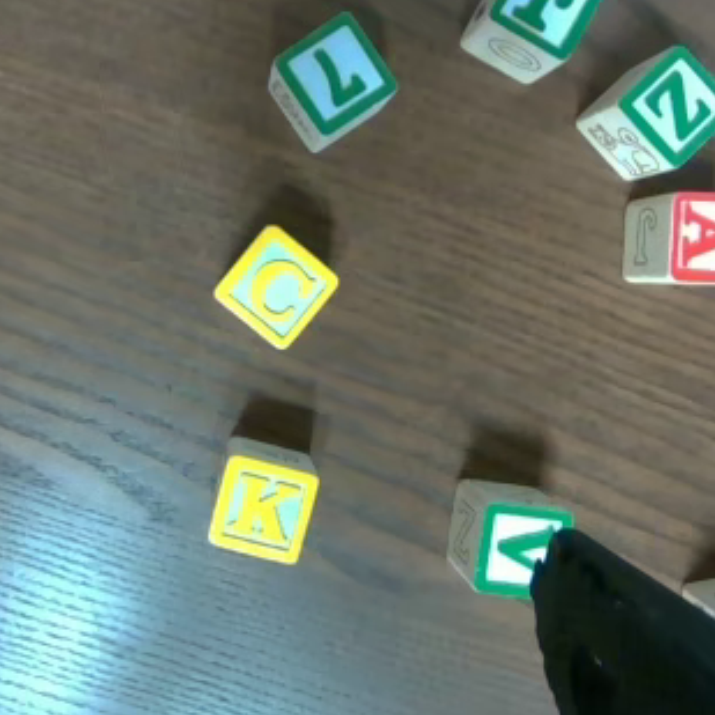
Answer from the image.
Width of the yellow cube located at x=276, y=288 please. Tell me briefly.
I'd say 30 mm.
